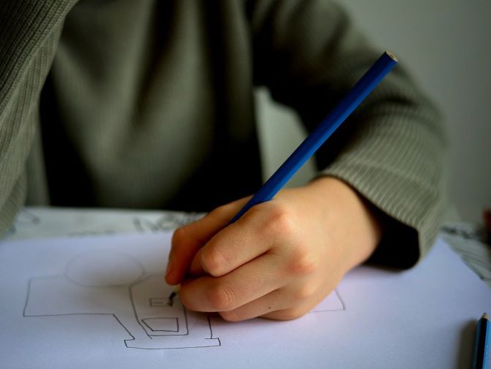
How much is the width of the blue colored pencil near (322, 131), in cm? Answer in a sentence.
That'd be about 0.7 centimeters.

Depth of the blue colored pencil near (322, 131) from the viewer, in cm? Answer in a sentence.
It's roughly 35.7 centimeters from the lens.

